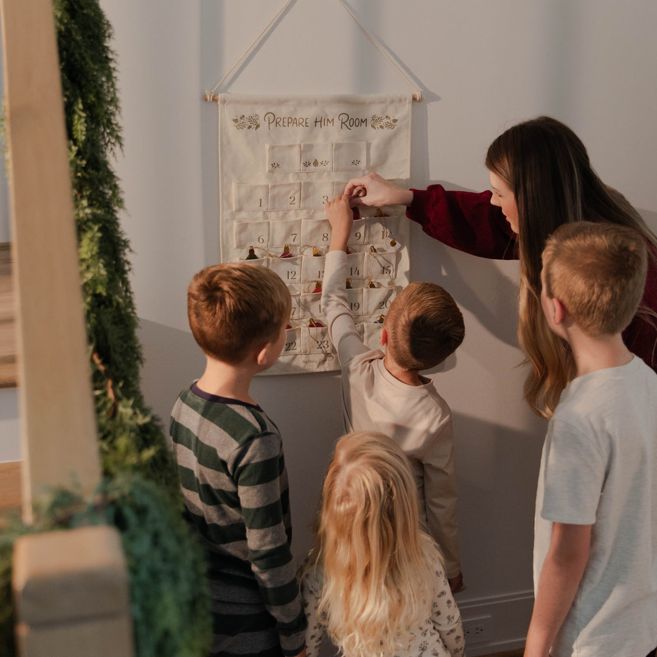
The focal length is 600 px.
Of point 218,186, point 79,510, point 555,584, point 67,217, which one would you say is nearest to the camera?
point 79,510

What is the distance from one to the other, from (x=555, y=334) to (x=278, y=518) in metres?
0.65

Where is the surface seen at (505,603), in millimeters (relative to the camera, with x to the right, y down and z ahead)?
(542, 841, 1840)

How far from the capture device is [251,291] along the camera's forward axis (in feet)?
3.30

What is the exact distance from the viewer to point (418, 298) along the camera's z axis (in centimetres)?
128

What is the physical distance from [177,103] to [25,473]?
1.18 metres

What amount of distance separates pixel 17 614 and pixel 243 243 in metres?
1.21

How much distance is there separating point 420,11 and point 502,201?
542mm

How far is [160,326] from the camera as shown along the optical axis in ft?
4.70

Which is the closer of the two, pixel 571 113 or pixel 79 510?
pixel 79 510

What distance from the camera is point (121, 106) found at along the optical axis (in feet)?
4.36

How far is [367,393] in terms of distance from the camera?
1.33 metres

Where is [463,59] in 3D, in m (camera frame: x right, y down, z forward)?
(0.34, -0.67, 1.50)

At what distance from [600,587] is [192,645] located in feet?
3.00

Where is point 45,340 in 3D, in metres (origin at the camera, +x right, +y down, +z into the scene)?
(-0.17, 0.01, 0.37)

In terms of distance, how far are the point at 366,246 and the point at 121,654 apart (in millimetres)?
1291

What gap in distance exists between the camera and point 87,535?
0.29 m

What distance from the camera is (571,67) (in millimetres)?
1563

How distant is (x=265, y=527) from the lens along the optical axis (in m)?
0.95

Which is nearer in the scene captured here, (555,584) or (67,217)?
(67,217)

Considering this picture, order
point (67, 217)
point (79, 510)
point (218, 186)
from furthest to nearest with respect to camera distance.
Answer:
point (218, 186) → point (67, 217) → point (79, 510)

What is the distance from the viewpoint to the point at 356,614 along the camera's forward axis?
1.01 m
